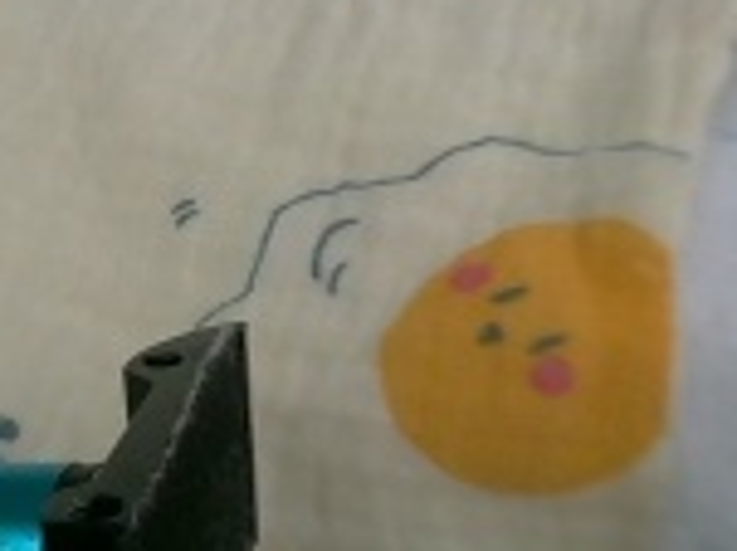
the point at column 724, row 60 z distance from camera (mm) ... 144
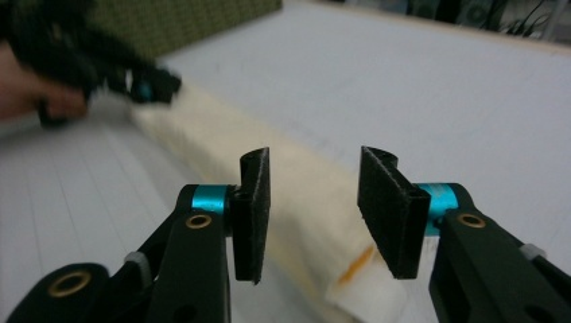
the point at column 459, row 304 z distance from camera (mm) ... 62
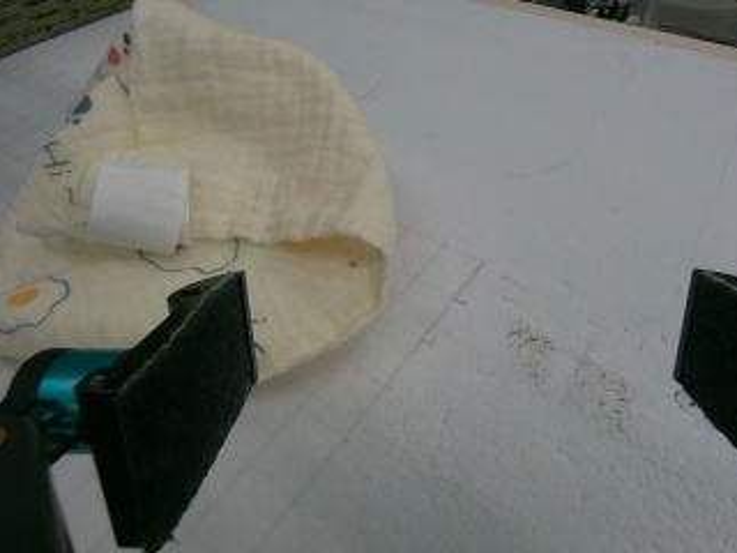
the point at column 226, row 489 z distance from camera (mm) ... 159
